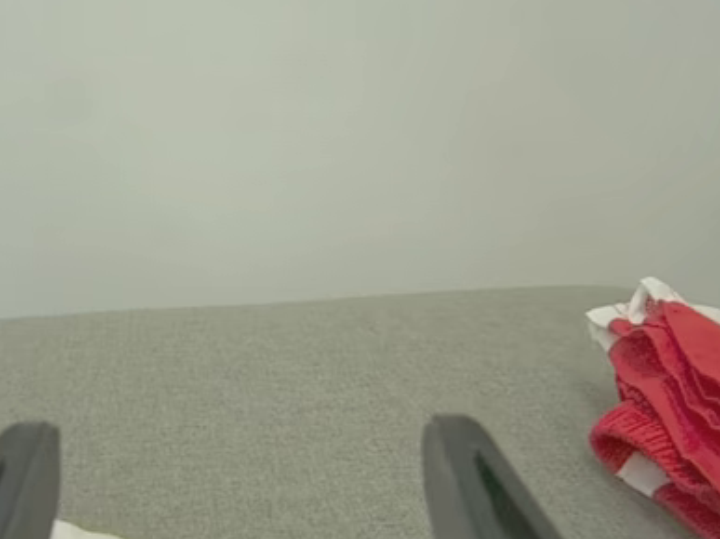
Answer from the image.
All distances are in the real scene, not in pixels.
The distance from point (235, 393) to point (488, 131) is 362 mm.
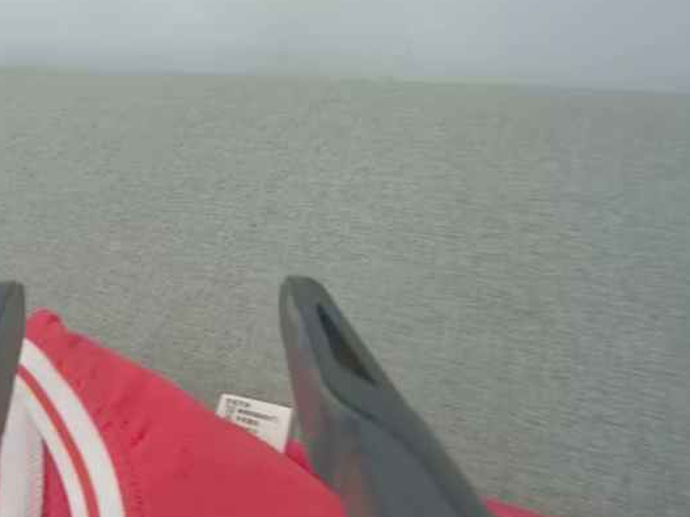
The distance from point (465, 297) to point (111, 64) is 485 mm.
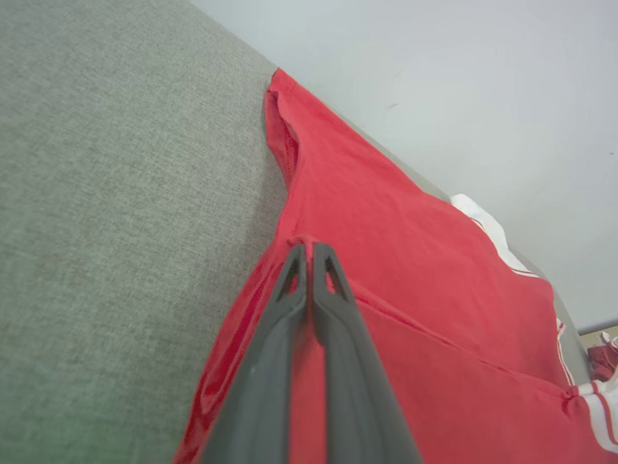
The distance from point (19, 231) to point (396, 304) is 190 mm.
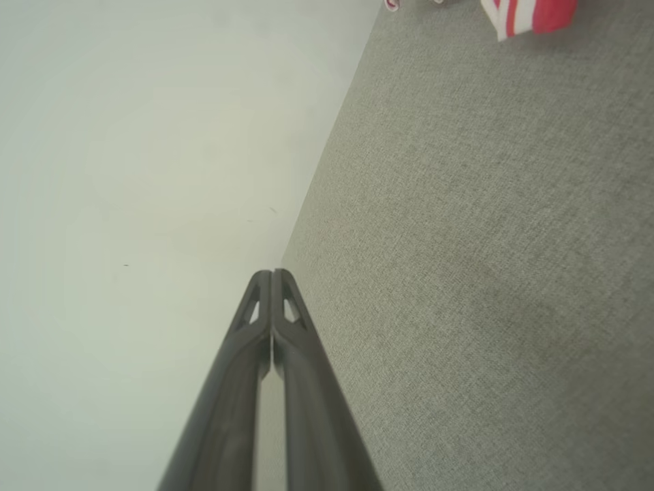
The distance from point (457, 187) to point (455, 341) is 89 mm.
